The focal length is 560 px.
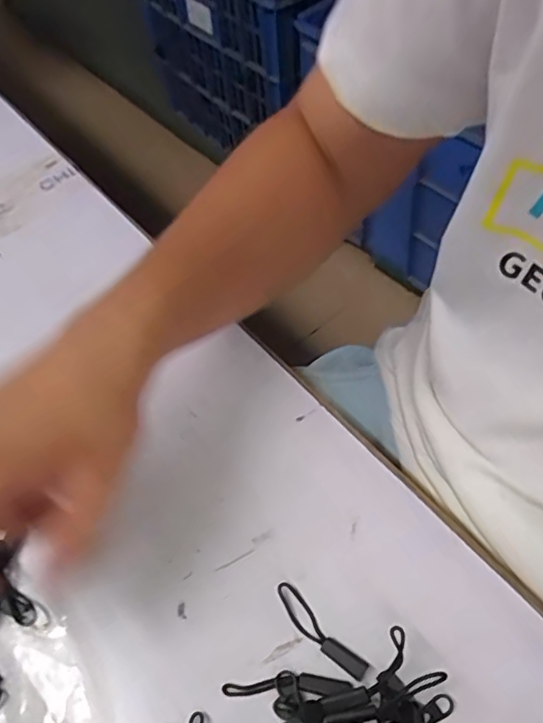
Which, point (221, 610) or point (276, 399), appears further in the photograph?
point (276, 399)

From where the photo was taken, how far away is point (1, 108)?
0.571m

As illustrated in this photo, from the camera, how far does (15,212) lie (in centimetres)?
47.7

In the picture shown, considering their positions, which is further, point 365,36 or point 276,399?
point 276,399

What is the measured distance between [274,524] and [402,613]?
8.2cm

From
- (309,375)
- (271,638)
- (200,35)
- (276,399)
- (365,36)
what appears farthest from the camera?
(200,35)

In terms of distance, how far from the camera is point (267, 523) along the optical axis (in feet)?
0.969

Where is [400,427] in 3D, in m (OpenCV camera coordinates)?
(0.089, 0.048, 0.379)

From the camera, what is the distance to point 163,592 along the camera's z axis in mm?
274

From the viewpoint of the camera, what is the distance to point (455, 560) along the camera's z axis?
0.270 m

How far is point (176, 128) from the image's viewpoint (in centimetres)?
226.1

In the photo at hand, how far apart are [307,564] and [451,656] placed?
0.084 m

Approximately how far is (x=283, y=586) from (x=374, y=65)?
0.842 feet

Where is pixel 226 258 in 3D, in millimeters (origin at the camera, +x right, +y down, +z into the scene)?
(-24, -51, 322)

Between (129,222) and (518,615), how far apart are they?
0.378m

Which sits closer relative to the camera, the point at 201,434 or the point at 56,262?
the point at 201,434

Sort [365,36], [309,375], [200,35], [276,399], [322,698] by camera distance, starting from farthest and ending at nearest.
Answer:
[200,35], [309,375], [276,399], [365,36], [322,698]

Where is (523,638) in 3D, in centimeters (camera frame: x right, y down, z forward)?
(12.2, 13.4, 24.3)

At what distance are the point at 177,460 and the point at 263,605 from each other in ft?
0.323

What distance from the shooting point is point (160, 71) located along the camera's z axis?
1946mm

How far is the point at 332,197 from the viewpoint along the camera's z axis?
0.366 meters

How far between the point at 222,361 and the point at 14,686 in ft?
0.683

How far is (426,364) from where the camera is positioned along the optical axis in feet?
1.263
